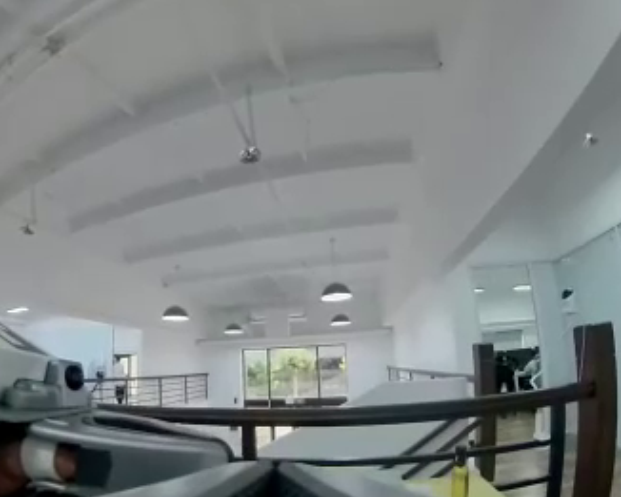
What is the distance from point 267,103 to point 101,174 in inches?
92.39

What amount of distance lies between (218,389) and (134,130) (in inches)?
233.80

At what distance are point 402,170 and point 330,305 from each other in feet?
12.96

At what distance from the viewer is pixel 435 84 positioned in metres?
2.70

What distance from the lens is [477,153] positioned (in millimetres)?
2099

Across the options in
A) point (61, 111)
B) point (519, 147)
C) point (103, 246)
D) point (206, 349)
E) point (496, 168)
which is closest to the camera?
point (519, 147)

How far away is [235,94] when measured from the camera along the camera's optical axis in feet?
8.49

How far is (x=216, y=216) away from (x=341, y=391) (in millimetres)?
4902

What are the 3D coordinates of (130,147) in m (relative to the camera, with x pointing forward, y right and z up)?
(3.110, -2.069, 1.296)

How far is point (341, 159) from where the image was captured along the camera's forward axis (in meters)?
3.87

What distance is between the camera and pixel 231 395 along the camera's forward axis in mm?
6236

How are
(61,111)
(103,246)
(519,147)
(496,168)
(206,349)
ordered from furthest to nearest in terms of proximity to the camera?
(206,349) → (103,246) → (61,111) → (496,168) → (519,147)

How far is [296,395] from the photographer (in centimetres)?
635.8

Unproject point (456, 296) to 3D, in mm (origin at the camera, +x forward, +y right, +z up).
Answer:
(3593, 1908, -550)

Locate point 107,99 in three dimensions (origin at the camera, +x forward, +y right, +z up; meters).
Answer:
(2.423, -1.896, 1.566)

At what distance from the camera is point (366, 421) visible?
1.01m

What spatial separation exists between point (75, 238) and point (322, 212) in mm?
4497

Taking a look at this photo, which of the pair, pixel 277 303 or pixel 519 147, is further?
pixel 277 303

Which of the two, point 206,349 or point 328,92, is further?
point 206,349

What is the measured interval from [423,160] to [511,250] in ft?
5.62

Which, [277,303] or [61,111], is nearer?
[61,111]

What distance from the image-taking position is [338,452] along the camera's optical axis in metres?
2.05

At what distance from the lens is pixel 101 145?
2.68m
